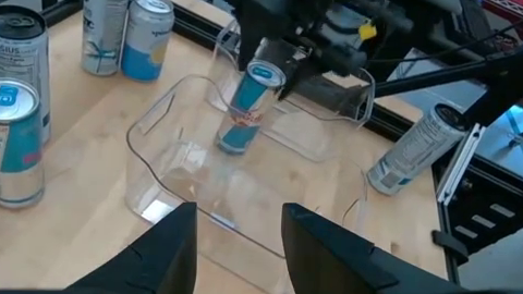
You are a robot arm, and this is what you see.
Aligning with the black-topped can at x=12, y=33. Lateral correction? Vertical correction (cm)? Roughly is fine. 19 centimetres left and 5 centimetres up
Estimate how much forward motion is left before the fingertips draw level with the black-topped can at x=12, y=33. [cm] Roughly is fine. 24 centimetres
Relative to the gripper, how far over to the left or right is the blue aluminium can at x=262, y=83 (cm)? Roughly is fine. 5 centimetres right
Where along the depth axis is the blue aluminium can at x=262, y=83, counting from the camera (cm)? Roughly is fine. 45 centimetres
